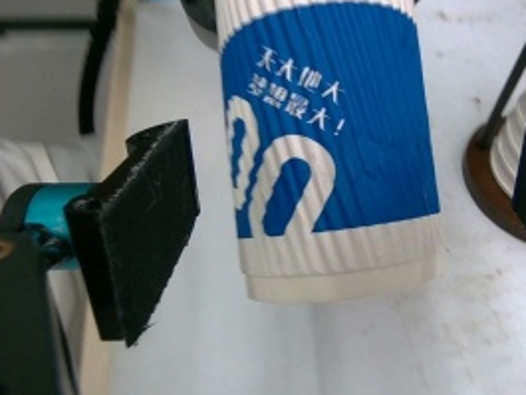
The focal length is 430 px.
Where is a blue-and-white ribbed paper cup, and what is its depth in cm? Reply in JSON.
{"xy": [332, 151], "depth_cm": 10.2}
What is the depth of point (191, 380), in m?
0.20
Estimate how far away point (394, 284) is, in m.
0.11
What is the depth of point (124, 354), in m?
0.20
